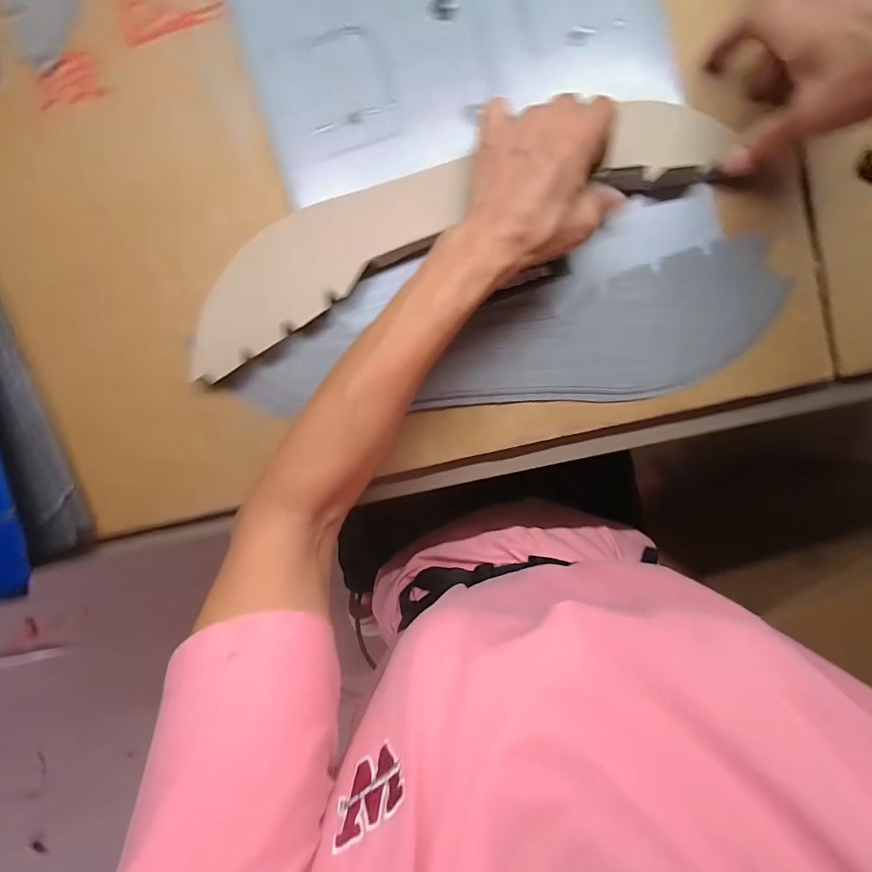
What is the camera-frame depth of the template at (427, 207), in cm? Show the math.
Edge pixels: (190, 361), (722, 124)
Physical span across the line of sight ~ 40.5 cm
Span in the image = sqrt((722 - 190)**2 + (361 - 124)**2) = 582 px
Focal length ~ 420 px
Depth = focal length * physical span / span in the image = 420 * 40.5 / 582 = 29.2 cm
